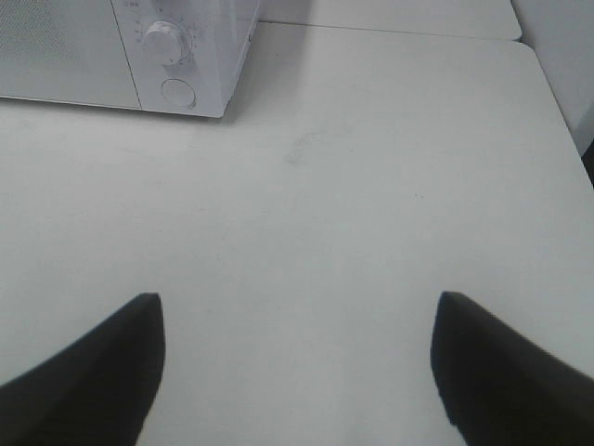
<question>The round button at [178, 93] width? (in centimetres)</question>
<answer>3.5</answer>
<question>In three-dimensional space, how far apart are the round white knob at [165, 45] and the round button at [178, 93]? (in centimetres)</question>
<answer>6.8</answer>
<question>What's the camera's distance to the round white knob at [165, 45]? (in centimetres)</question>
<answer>43.9</answer>
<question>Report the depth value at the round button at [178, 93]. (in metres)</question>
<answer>0.500</answer>
